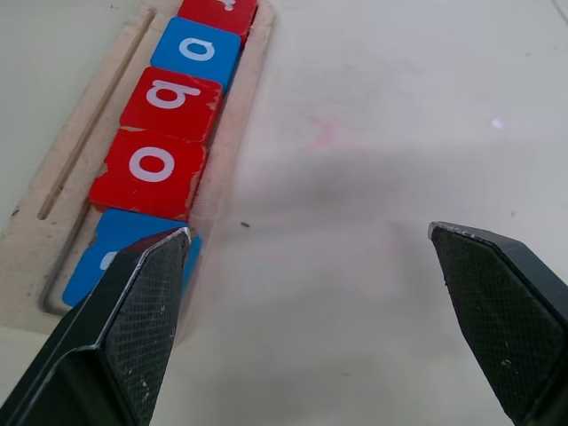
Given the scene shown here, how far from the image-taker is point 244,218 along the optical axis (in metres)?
0.123

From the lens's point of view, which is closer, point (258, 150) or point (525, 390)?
point (525, 390)

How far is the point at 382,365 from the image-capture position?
0.348 feet

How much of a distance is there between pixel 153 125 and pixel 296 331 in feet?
0.283

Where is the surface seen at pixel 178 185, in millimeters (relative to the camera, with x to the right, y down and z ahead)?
(-34, -9, 116)

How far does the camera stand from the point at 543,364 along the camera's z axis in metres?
0.060

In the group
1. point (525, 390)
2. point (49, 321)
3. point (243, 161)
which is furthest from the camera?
point (243, 161)

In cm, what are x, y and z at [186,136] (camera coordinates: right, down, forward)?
(-3.3, -2.7, 12.4)

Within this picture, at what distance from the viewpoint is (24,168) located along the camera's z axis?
0.389 feet

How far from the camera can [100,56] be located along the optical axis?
143 millimetres

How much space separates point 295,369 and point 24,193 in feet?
0.346

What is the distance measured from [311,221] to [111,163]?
0.232 ft

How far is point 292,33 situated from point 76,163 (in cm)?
11.3

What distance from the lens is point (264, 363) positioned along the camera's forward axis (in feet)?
0.345

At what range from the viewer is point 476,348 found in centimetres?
8.1

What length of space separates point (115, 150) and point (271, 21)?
10.0 cm

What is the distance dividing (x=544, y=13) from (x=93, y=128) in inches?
9.92

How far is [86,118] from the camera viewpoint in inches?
5.06

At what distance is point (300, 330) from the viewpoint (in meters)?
0.111

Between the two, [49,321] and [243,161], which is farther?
[243,161]

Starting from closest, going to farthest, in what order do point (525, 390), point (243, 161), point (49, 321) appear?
point (525, 390), point (49, 321), point (243, 161)

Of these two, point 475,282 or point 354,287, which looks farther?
point 354,287

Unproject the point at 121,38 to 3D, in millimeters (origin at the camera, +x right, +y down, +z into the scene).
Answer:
(-67, -73, 146)
